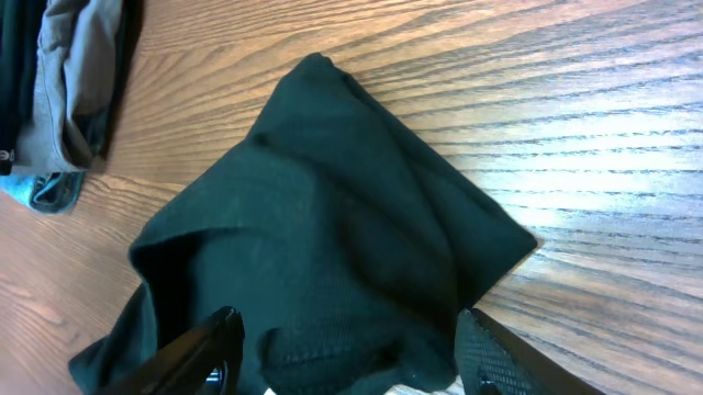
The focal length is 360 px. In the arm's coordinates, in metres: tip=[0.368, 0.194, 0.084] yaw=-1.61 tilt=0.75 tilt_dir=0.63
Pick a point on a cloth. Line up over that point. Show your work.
Cloth: pixel (331, 234)
Spot straight below the gripper: (429, 294)
Offset right in the image ≈ -0.040 m
Offset up in the image ≈ 0.026 m
Image right, in the arm's axes = (cos(yaw), sin(yaw)) = (cos(-1.61), sin(-1.61)) = (-0.039, -0.999)
Image up, in the arm's axes = (-sin(yaw), cos(yaw)) = (0.999, -0.039)
Move = offset right · image right + offset up · image up = -0.040 · (-0.039, -0.999) + 0.026 · (0.999, -0.039) = (0.028, 0.039) m
Target = tip + move = (0.368, 0.194) + (0.028, 0.039) = (0.396, 0.233) m
Length of the move = √(0.028² + 0.039²) = 0.048 m
Lined up already (within 0.02 m)? 0.048 ≥ 0.02, so no
